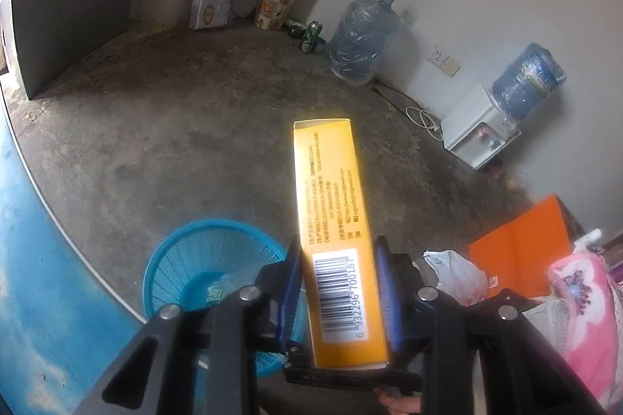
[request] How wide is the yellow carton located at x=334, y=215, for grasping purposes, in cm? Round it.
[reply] 3 centimetres
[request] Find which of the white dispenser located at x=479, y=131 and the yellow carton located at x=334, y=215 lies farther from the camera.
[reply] the white dispenser
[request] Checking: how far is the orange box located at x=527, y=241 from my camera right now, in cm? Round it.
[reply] 69 centimetres
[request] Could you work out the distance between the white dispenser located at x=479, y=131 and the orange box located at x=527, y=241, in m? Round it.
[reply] 0.64 metres
